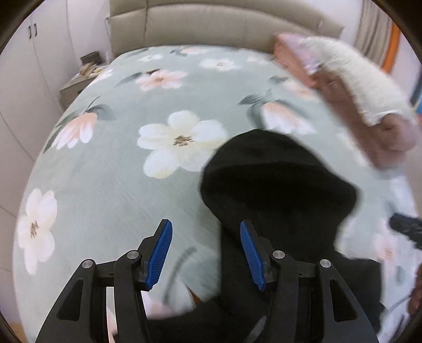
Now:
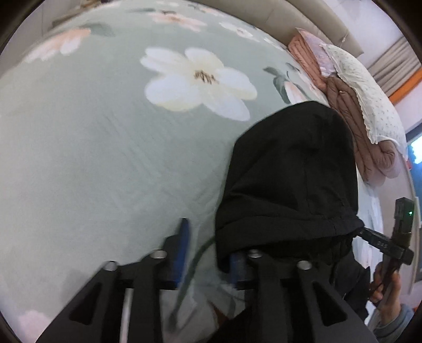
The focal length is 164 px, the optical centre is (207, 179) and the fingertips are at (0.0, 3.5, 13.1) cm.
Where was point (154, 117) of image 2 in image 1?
[149, 186]
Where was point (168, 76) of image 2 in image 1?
[157, 151]
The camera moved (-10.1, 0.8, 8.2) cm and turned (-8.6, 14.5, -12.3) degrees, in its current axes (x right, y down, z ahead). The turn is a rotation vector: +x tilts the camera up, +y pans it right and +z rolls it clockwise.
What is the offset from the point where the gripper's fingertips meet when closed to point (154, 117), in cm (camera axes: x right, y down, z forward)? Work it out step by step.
Match in image 1: (149, 186)
Lens distortion: small
Without the rotation = (149, 186) rotated by (8.6, -14.5, 12.3) degrees = (98, 141)
Disparity in x = 98 − 154 = -56 px
Pixels from centre = 98 − 207 = -109 px
Depth = (focal length × move right − pixels from centre × move ahead) ÷ disparity = (164 × (-10.1) − (-109) × 8.2) ÷ (-56) = (-1656.4 − (-893.8)) ÷ (-56) = -762.6 ÷ (-56) = 13.6 cm
Right of the camera ≈ -4.9 cm
Down from the camera ≈ -5.7 cm
Offset = (right, down, depth) − fingertips = (-4.9, -5.7, 13.6) − (0.0, 3.5, 13.1) = (-4.9, -9.2, 0.5) cm
Would the fingertips close on that exact spot? no
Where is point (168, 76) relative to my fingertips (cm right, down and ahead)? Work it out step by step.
Match in image 1: (157, 151)
Lens distortion: significant, but it mostly cancels in the depth
Without the rotation = (157, 151) rotated by (8.6, -14.5, 12.3) degrees = (115, 103)
Disparity in x = 115 − 168 = -53 px
Pixels from centre = 115 − 207 = -92 px
Depth = (focal length × move right − pixels from centre × move ahead) ÷ disparity = (164 × (-10.1) − (-92) × 8.2) ÷ (-53) = (-1656.4 − (-754.4)) ÷ (-53) = -902 ÷ (-53) = 17.0 cm
Right of the camera ≈ -4.9 cm
Down from the camera ≈ -12.7 cm
Offset = (right, down, depth) − fingertips = (-4.9, -12.7, 17.0) − (0.0, 3.5, 13.1) = (-4.9, -16.2, 3.9) cm
Would the fingertips close on that exact spot? no
